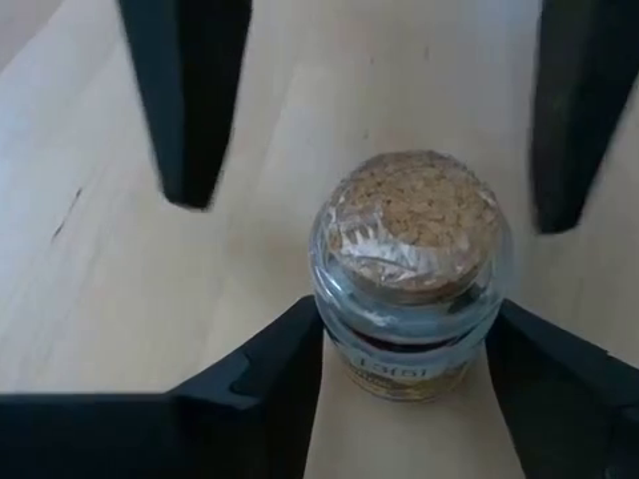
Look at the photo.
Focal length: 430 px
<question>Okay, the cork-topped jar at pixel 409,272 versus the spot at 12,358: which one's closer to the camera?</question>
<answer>the cork-topped jar at pixel 409,272</answer>
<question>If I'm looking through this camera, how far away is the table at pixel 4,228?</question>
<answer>15.9 cm</answer>
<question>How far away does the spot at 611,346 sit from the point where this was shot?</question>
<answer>11.1 cm</answer>
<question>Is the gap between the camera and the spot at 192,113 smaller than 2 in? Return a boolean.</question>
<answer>false</answer>
